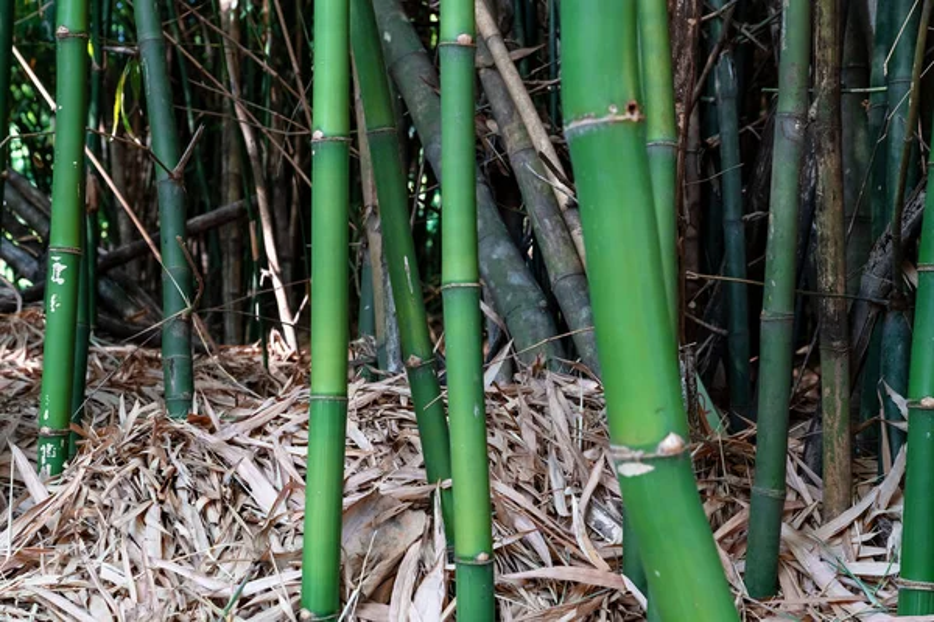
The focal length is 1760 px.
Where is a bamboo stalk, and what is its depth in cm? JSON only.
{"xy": [545, 218], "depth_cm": 352.3}
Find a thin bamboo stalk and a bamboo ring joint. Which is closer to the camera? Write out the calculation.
Thin bamboo stalk: at (260, 199), depth ≈ 453.8 cm
Bamboo ring joint: at (645, 457), depth ≈ 218.0 cm
Compare the depths: 218.0 < 453.8
Answer: bamboo ring joint
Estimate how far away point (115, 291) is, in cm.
536.9
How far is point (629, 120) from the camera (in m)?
2.18
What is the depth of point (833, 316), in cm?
318.0
